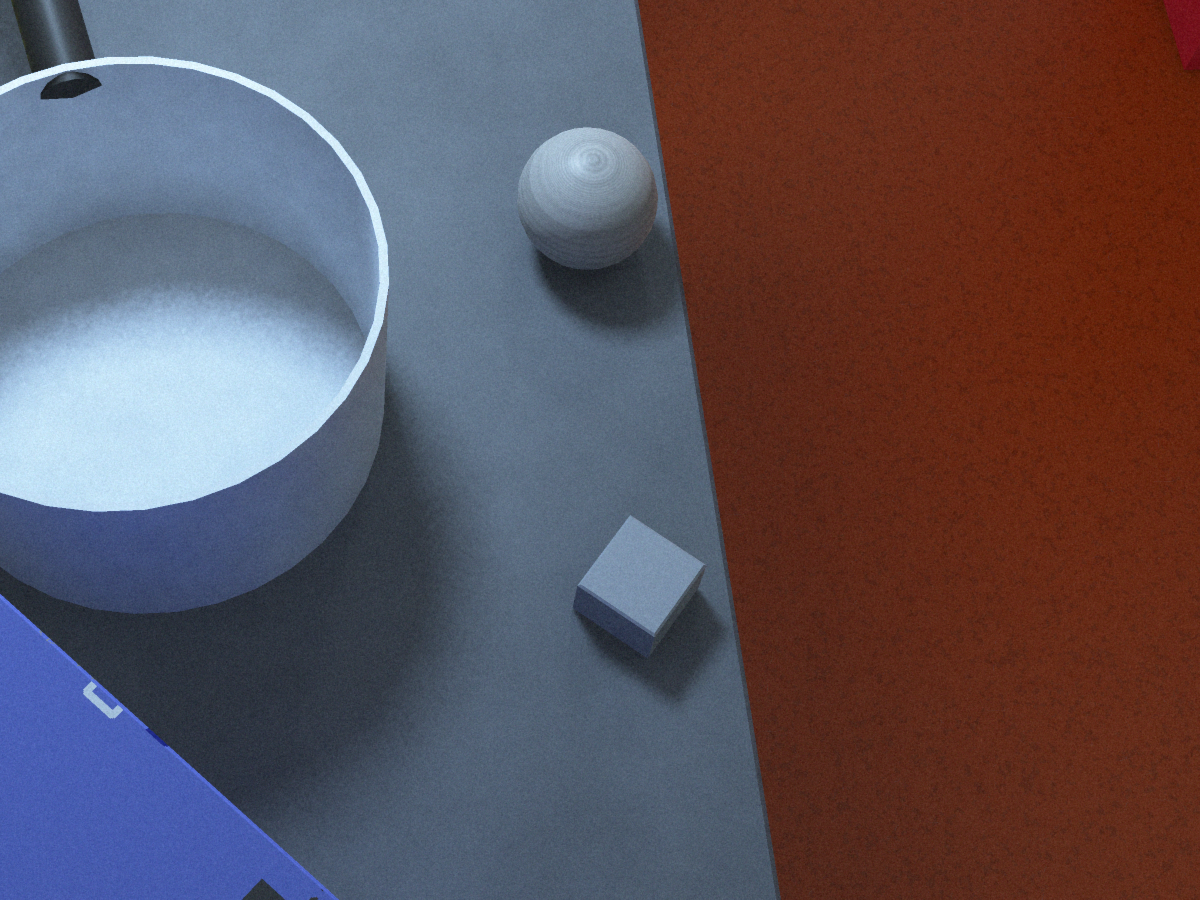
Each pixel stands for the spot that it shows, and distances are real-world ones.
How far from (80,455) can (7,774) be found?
346mm

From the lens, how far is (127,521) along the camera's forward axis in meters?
0.610

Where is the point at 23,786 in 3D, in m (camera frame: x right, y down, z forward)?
(-0.109, 0.064, 0.374)

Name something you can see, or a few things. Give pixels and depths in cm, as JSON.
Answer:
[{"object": "block", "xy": [638, 586], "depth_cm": 68.4}]

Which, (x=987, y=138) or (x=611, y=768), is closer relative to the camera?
(x=611, y=768)

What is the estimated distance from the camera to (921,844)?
60.35 inches

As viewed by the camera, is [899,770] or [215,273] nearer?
[215,273]

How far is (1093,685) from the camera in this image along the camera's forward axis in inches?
63.10

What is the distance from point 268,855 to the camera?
0.372 m

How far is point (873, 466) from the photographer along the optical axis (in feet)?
5.481

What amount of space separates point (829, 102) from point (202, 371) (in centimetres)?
119.6

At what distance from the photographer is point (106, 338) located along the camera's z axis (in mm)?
728

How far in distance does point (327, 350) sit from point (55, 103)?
13.1 centimetres

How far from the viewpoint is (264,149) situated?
0.702 metres

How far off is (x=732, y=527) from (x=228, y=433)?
3.126 feet

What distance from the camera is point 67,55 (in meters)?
0.671

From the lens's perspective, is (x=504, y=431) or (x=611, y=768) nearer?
(x=611, y=768)

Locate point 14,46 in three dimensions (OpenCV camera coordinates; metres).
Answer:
(-0.233, -0.161, 0.785)
